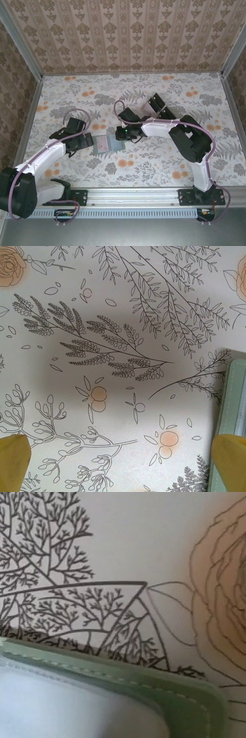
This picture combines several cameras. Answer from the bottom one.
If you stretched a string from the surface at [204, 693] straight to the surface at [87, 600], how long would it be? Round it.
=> approximately 3 cm
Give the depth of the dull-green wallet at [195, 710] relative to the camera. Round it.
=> approximately 9 cm
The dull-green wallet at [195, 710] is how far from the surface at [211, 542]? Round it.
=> approximately 4 cm
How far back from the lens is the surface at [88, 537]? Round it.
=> approximately 9 cm
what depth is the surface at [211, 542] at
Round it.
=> approximately 8 cm
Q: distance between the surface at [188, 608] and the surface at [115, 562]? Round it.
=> approximately 2 cm
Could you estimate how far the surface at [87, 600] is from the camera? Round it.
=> approximately 9 cm
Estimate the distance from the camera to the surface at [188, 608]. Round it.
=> approximately 8 cm
